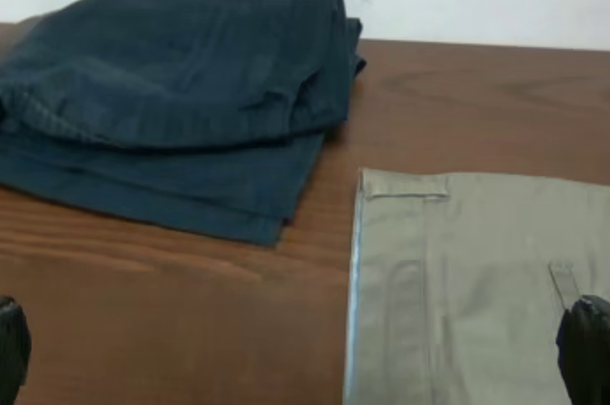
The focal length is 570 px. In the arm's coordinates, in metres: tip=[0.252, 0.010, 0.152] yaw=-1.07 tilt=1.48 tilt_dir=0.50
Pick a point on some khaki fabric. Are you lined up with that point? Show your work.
Khaki fabric: at (462, 233)
Going straight down, the gripper lands: below the picture
Error right in the picture ≈ 0.105 m
Error up in the picture ≈ 0.194 m
Picture right, in the arm's axes = (cos(yaw), sin(yaw)) = (cos(-1.07), sin(-1.07)) = (0.480, -0.877)
Picture up, in the arm's axes = (-sin(yaw), cos(yaw)) = (0.877, 0.480)
Move = error right × picture right + error up × picture up = 0.105 × (0.480, -0.877) + 0.194 × (0.877, 0.480) = (0.221, 0.001) m
Goal = tip + move = (0.252, 0.010) + (0.221, 0.001) = (0.473, 0.011) m
Length of the move = √(0.221² + 0.001²) = 0.221 m
Lined up (within 0.02 m)? 0.221 ≥ 0.02, so no
